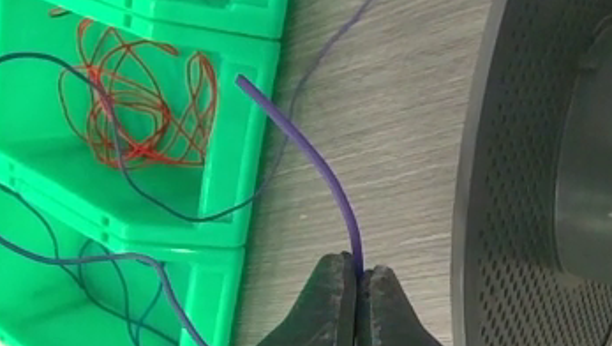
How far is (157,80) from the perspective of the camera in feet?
1.63

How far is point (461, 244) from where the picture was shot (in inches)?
6.48

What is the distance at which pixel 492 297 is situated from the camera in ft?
0.60

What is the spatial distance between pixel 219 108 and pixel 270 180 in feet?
0.21

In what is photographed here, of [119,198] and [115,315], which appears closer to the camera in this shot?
[119,198]

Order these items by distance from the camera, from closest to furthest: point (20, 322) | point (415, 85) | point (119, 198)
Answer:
point (415, 85) → point (119, 198) → point (20, 322)

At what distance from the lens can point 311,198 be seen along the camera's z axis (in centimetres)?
44.3

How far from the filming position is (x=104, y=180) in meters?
0.47

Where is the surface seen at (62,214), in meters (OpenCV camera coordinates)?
(-0.140, 0.024, 0.457)

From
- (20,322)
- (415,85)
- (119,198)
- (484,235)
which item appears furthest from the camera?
(20,322)

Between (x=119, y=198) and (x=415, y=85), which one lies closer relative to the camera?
(x=415, y=85)

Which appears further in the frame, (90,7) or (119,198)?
(119,198)

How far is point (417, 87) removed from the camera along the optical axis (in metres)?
0.39

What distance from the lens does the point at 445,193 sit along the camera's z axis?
1.276 ft

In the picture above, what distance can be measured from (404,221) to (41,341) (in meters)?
0.27

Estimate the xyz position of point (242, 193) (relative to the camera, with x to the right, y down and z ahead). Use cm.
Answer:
(-3.4, 1.1, 43.2)

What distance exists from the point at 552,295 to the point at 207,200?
24.4 cm

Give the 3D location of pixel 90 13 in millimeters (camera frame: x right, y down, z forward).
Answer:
(-112, -84, 414)

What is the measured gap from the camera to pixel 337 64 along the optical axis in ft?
1.37

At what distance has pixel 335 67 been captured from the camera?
0.42m

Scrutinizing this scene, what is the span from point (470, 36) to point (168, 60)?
20.5cm

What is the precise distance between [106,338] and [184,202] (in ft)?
0.45
